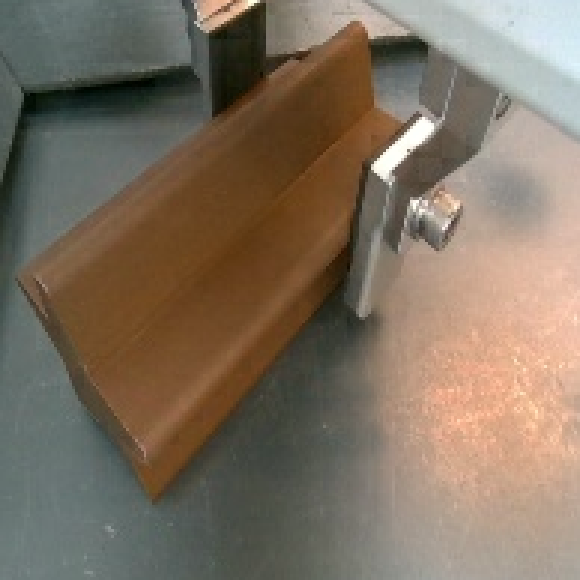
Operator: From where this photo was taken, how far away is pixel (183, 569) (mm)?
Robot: 108 millimeters.
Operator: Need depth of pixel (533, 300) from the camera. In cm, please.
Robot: 15.3 centimeters.
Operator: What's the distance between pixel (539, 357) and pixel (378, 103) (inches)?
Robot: 4.2 inches.
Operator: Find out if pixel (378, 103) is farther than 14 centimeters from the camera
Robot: Yep.
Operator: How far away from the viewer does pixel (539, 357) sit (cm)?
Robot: 14.2 centimeters.
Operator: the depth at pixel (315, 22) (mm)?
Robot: 208 millimeters.
